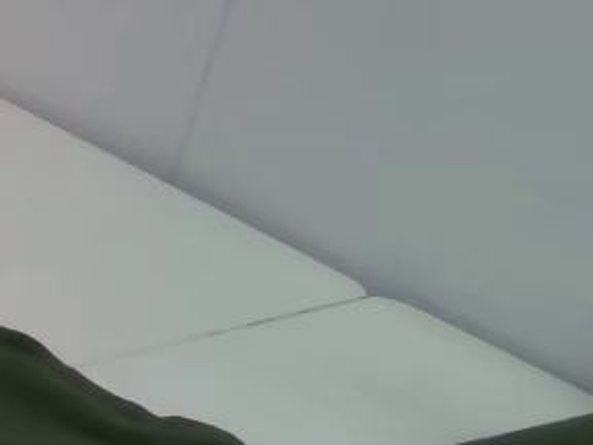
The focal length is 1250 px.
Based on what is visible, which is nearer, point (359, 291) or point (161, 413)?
point (161, 413)

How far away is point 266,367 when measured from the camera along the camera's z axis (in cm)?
65.6

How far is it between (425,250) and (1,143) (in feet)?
0.988

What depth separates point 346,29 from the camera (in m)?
0.854

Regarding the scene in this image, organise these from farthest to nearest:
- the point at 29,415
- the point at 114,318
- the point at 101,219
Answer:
1. the point at 101,219
2. the point at 114,318
3. the point at 29,415

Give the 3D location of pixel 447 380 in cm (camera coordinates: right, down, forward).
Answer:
(8.9, 9.3, 72.8)

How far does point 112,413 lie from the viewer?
0.523 metres

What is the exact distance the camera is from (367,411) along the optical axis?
0.643m

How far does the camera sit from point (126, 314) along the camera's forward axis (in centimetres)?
66.0

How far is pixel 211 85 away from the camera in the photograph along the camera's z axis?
911mm

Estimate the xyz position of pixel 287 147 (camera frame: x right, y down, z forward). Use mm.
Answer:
(-6, -53, 886)

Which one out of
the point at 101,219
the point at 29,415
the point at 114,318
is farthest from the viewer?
the point at 101,219

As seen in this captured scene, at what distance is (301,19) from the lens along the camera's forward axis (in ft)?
2.855

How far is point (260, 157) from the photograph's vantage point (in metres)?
0.898

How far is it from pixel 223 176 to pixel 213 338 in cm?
26.3

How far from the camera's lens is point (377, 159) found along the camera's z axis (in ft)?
2.798

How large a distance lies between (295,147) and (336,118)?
0.038 m

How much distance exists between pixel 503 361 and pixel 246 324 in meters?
0.188

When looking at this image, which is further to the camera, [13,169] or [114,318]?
[13,169]

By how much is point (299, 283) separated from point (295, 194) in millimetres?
95

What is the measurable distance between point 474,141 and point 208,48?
0.213 metres

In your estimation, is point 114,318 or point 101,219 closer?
point 114,318

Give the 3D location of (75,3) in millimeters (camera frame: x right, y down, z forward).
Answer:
(-165, -164, 959)
